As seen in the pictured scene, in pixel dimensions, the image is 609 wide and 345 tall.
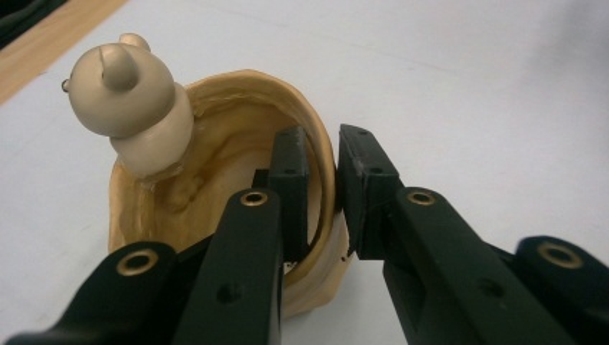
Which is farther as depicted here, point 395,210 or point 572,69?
point 572,69

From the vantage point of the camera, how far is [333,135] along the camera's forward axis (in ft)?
0.634

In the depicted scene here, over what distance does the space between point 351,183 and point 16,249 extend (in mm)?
198

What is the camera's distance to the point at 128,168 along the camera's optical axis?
85mm

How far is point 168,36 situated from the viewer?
25.5 centimetres

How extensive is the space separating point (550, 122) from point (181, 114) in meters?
0.206

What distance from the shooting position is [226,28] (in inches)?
9.99

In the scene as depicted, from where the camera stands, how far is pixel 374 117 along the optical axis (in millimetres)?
197

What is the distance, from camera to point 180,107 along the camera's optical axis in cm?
8.5

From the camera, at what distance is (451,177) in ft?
0.567

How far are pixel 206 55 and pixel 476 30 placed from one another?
203 millimetres

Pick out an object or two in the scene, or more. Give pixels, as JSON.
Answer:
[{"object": "cup", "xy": [216, 209]}]

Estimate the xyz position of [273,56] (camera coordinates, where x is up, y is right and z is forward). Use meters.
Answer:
(0.087, -0.023, 0.232)

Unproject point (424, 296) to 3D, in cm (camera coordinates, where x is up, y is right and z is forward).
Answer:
(-2.5, 2.4, 6.3)

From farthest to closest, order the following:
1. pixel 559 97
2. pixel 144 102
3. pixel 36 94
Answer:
pixel 36 94
pixel 559 97
pixel 144 102

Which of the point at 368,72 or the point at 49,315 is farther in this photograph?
the point at 368,72

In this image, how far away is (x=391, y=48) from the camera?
226 mm

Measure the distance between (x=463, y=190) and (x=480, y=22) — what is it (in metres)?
0.145
